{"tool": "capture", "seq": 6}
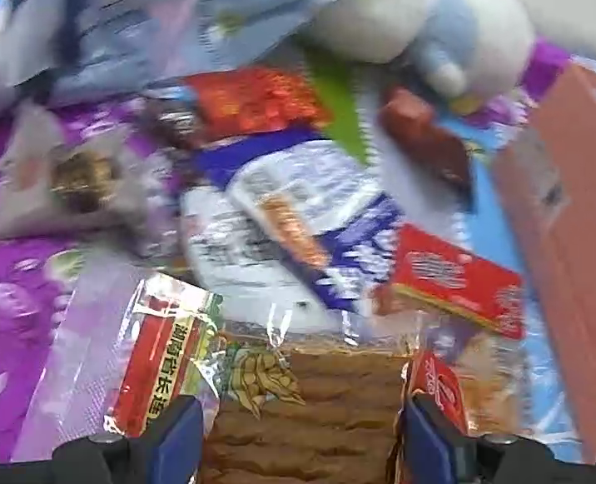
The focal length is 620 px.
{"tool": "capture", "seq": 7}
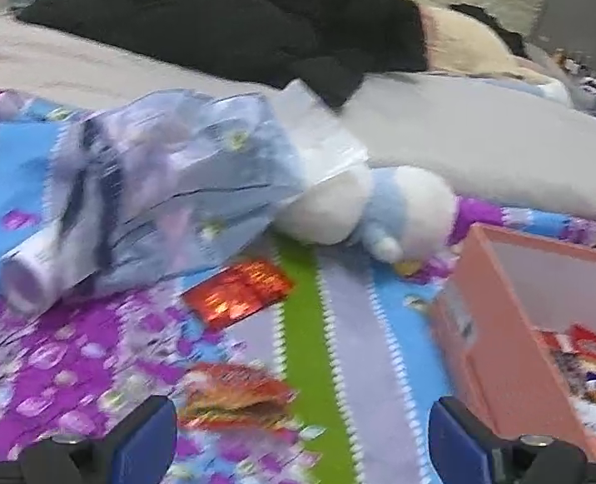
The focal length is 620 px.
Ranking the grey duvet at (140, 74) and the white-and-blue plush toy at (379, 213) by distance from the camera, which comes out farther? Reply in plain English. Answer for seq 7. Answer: The grey duvet.
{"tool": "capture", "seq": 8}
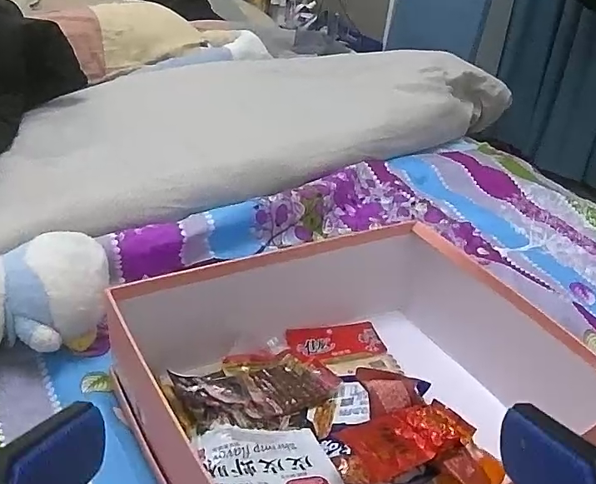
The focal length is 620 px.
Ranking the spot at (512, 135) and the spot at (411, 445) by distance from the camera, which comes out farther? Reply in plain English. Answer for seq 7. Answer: The more distant is the spot at (512, 135).
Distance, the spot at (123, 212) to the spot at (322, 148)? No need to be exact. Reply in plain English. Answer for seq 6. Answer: That's roughly 0.14 m.
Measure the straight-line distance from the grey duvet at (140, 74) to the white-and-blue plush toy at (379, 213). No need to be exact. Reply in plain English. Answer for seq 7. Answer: About 0.39 m apart.
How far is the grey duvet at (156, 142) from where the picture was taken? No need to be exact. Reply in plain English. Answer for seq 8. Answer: The grey duvet at (156, 142) sits about 0.88 m away.
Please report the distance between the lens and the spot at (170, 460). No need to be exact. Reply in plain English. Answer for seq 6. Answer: It's 0.11 m away.
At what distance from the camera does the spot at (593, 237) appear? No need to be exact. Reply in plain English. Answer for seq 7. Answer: The spot at (593, 237) sits about 0.83 m away.
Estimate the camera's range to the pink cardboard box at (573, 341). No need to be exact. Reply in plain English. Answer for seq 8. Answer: It's about 0.50 m away.
